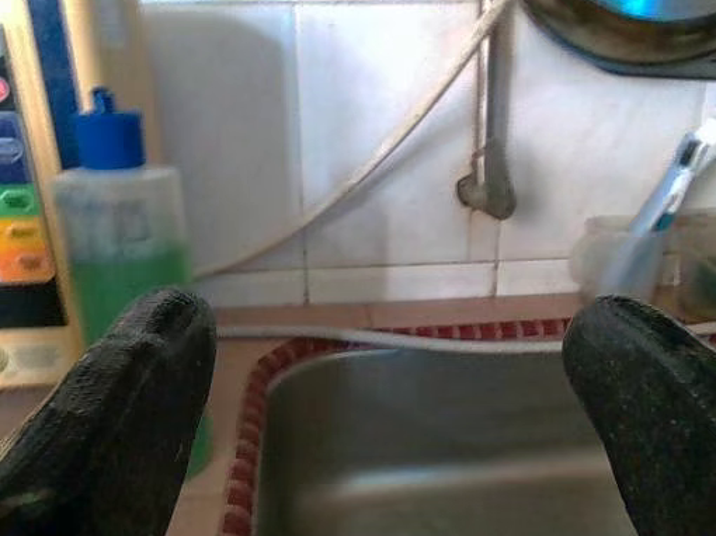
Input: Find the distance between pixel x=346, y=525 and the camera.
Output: 18.8in
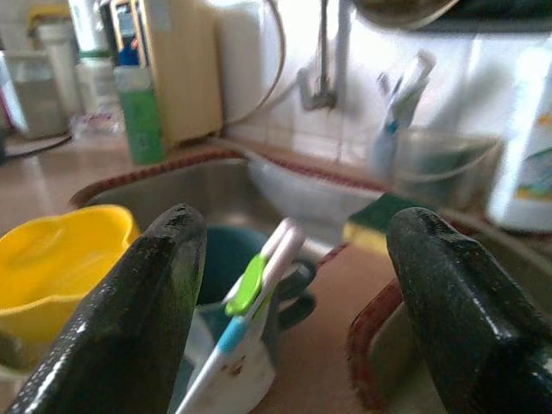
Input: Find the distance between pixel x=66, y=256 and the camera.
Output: 11.2in
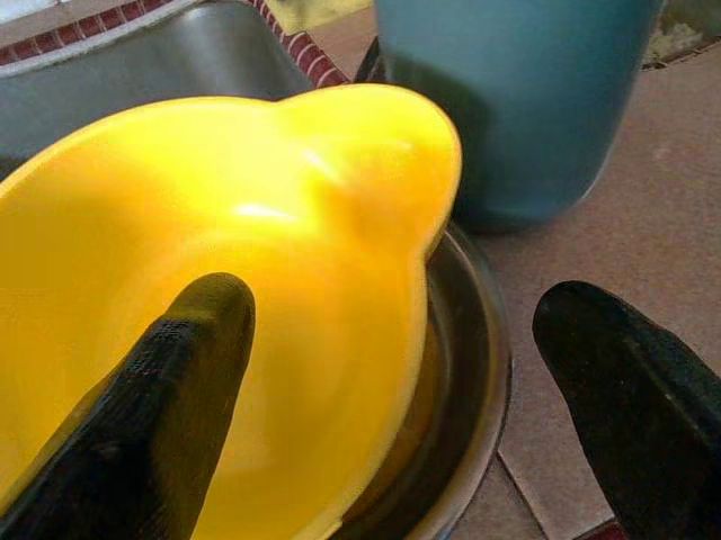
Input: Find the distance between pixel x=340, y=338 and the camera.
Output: 5.0in
